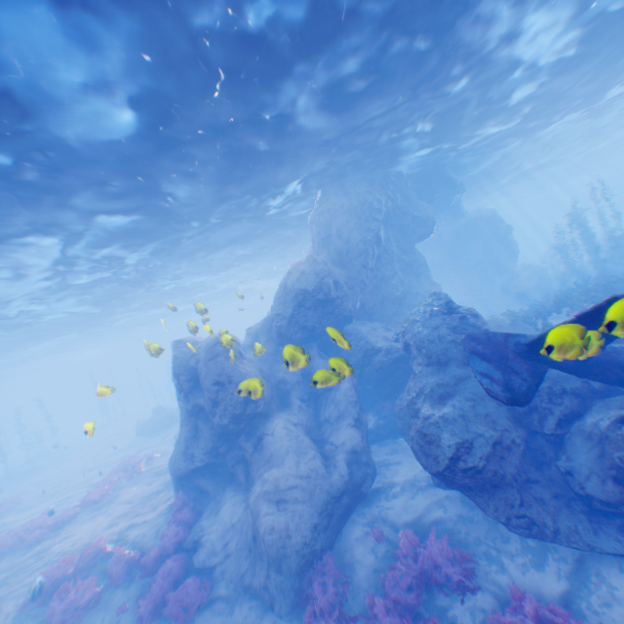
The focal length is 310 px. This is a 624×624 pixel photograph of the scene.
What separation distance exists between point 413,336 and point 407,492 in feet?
17.9

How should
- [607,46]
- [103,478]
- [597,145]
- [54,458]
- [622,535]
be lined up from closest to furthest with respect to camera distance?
1. [622,535]
2. [607,46]
3. [103,478]
4. [597,145]
5. [54,458]

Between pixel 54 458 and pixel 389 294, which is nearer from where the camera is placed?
pixel 389 294

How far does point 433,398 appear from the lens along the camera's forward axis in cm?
959

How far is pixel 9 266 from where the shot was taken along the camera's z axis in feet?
47.9

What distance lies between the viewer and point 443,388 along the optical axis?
9695mm

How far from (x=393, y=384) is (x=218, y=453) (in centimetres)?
806

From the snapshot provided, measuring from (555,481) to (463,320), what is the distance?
5.13 m

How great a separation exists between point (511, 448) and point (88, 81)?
1359cm

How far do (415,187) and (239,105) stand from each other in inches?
641

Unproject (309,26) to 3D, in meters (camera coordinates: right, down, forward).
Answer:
(-0.06, -7.12, 7.79)

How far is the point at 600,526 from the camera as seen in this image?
7434 mm

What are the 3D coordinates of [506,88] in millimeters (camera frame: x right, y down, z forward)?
(8942, -10287, 14344)

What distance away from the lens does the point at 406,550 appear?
28.9ft

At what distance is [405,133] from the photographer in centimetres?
1522

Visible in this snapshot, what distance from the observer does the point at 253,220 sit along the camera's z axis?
780 inches

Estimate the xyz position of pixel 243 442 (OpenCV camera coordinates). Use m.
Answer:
(-2.50, 4.74, 11.35)

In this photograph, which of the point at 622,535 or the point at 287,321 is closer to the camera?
the point at 622,535

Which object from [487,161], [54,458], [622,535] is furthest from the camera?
[54,458]

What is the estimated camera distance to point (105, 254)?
1709 cm

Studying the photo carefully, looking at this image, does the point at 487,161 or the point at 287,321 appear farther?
the point at 487,161

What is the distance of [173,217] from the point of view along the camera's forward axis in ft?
50.9

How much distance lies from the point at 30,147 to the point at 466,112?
17.5 m
